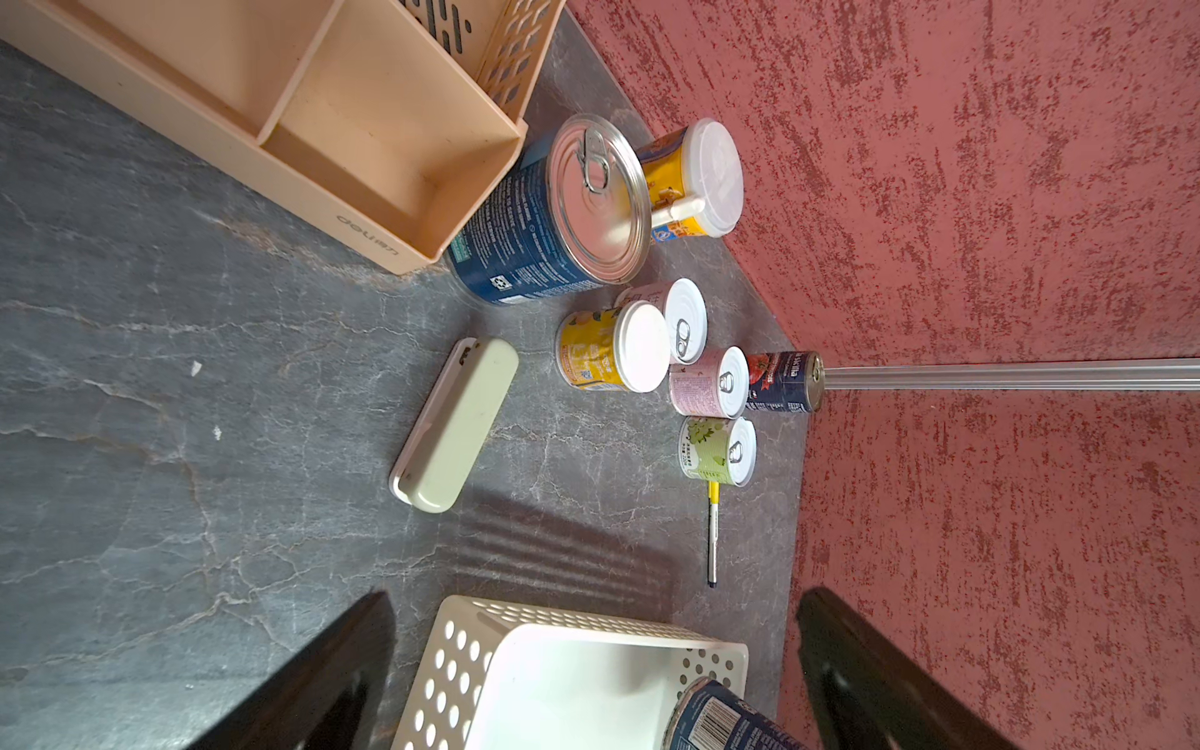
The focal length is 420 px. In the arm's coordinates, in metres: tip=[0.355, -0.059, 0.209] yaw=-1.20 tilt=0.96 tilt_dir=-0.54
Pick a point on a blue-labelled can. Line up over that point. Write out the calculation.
Blue-labelled can: at (556, 235)
Where the gripper would land: (321, 486)
Offset right in the image ≈ 0.069 m
Offset up in the image ≈ 0.120 m
Image right, in the arm's axes = (cos(yaw), sin(yaw)) = (cos(-1.20), sin(-1.20)) = (0.362, -0.932)
Image up, in the arm's axes = (-sin(yaw), cos(yaw)) = (0.932, 0.362)
Move = offset right × image right + offset up × image up = 0.069 × (0.362, -0.932) + 0.120 × (0.932, 0.362) = (0.137, -0.021) m
Target = tip + move = (0.355, -0.059) + (0.137, -0.021) = (0.492, -0.080) m
Length of the move = √(0.137² + (-0.021)²) = 0.139 m
Lined up already (within 0.02 m)? 0.139 ≥ 0.02, so no
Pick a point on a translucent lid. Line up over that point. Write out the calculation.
Translucent lid: at (710, 152)
Where the gripper would land: (321, 486)
Offset right in the image ≈ 0.162 m
Offset up in the image ≈ 0.184 m
Image right, in the arm's axes = (cos(yaw), sin(yaw)) = (cos(-1.20), sin(-1.20)) = (0.362, -0.932)
Image up, in the arm's axes = (-sin(yaw), cos(yaw)) = (0.932, 0.362)
Move = offset right × image right + offset up × image up = 0.162 × (0.362, -0.932) + 0.184 × (0.932, 0.362) = (0.230, -0.084) m
Target = tip + move = (0.355, -0.059) + (0.230, -0.084) = (0.585, -0.143) m
Length of the move = √(0.230² + (-0.084)²) = 0.245 m
Lined up already (within 0.02 m)? 0.245 ≥ 0.02, so no
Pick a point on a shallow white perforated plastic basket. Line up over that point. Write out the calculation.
Shallow white perforated plastic basket: at (531, 678)
Where the gripper would land: (321, 486)
Offset right in the image ≈ 0.148 m
Offset up in the image ≈ -0.162 m
Image right, in the arm's axes = (cos(yaw), sin(yaw)) = (cos(-1.20), sin(-1.20)) = (0.362, -0.932)
Image up, in the arm's axes = (-sin(yaw), cos(yaw)) = (0.932, 0.362)
Move = offset right × image right + offset up × image up = 0.148 × (0.362, -0.932) + (-0.162) × (0.932, 0.362) = (-0.097, -0.197) m
Target = tip + move = (0.355, -0.059) + (-0.097, -0.197) = (0.258, -0.256) m
Length of the move = √((-0.097)² + (-0.197)²) = 0.220 m
Lined up already (within 0.02 m)? 0.220 ≥ 0.02, so no
